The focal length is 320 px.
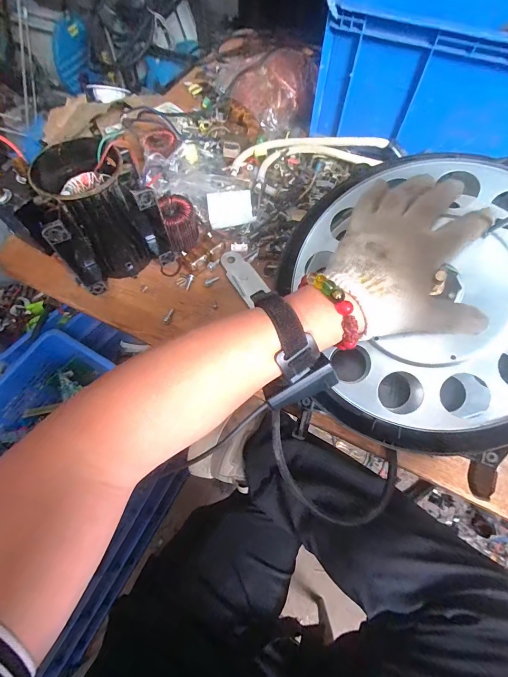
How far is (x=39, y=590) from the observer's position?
17.5 centimetres

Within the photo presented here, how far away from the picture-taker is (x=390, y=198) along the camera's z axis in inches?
11.78

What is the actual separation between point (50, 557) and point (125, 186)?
33.6cm

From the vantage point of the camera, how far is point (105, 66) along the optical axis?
1.21m

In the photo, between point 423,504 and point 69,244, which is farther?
point 423,504

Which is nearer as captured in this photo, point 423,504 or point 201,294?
point 201,294

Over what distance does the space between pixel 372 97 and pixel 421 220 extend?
13.77 inches

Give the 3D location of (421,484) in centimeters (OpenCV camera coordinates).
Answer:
(52.6, 45.8, 101.6)

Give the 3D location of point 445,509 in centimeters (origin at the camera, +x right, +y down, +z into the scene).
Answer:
(58.5, 52.2, 98.7)

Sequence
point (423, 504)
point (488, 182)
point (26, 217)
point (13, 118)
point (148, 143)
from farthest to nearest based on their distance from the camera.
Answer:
point (13, 118), point (423, 504), point (148, 143), point (26, 217), point (488, 182)

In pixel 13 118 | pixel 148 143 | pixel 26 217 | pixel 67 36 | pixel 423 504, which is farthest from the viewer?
pixel 67 36

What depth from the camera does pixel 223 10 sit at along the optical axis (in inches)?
50.29

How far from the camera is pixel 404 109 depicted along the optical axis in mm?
476

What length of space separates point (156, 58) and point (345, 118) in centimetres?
107.2

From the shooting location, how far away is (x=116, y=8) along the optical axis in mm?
1204

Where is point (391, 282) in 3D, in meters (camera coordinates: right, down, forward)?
(0.113, -0.046, 0.267)

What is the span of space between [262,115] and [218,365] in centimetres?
48.8

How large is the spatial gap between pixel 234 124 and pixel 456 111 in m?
0.34

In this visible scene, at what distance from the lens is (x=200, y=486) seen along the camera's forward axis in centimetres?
94.8

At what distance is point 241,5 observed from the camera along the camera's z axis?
121.6 centimetres

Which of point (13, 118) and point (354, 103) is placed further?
point (13, 118)

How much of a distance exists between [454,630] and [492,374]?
0.26m

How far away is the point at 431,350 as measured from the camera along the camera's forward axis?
11.88 inches
